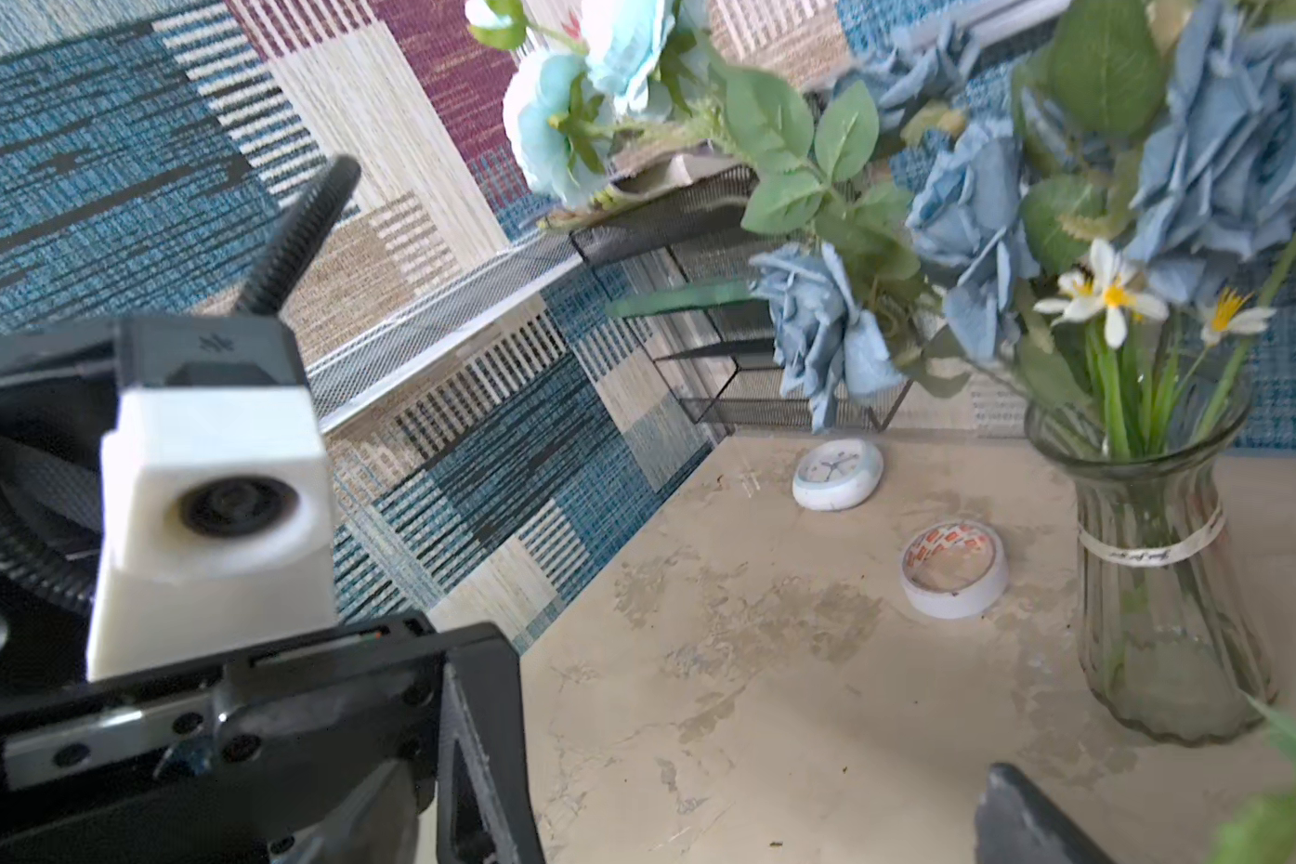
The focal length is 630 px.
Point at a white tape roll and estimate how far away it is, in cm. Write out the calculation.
Location: (953, 560)
Edges: (901, 577), (1006, 562)
Size in pixels = sqrt((1006 - 901)^2 + (577 - 562)^2) = 106 px
Physical size: about 8.9 cm
Distance = focal length * physical size / size in pixels = 630 * 8.9 / 106 = 52.9 cm
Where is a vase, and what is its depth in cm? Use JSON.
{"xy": [1176, 664], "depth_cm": 37.2}
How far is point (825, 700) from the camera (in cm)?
53.8
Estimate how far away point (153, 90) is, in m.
0.59
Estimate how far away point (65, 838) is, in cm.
13.7
